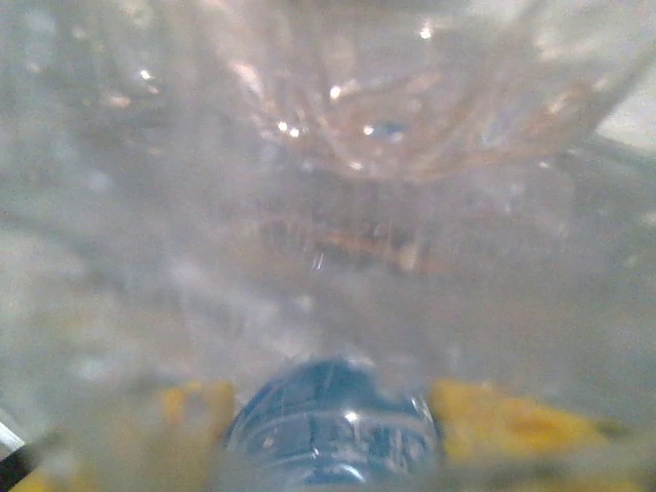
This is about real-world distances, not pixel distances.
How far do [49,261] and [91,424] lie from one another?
0.270 ft

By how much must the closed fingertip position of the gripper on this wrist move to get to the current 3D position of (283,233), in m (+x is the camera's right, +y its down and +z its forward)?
(-0.021, -0.039, 0.075)

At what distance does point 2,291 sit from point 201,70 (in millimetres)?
140

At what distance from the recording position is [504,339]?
16.7cm

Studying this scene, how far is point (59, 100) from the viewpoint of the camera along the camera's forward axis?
16.8 cm

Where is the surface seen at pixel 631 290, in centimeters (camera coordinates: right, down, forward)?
(12.0, 1.9, 15.9)

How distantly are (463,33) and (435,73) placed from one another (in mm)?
17

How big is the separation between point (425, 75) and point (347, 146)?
1.56 inches

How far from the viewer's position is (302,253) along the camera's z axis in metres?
0.169

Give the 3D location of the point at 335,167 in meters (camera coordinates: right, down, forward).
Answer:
(0.001, -0.030, 0.162)

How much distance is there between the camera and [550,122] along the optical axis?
0.495 feet

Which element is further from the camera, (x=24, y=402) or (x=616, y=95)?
(x=24, y=402)

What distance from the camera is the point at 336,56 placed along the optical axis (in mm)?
155

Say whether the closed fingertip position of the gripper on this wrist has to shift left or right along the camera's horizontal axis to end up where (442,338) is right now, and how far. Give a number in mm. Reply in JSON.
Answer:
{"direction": "right", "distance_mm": 46}

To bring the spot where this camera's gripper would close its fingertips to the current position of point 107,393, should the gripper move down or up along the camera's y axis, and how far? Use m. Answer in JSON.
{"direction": "down", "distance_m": 0.037}

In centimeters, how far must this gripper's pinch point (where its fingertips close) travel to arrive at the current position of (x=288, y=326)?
8.4

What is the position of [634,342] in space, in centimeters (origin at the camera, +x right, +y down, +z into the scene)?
(12.4, 4.1, 16.2)

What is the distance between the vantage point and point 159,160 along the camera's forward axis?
168mm

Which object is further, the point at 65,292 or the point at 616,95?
the point at 65,292

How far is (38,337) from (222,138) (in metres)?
0.132

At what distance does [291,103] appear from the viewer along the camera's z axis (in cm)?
15.9

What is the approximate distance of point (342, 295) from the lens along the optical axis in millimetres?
171

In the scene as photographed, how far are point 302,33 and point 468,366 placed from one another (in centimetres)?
15.2

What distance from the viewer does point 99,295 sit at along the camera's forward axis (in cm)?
18.2
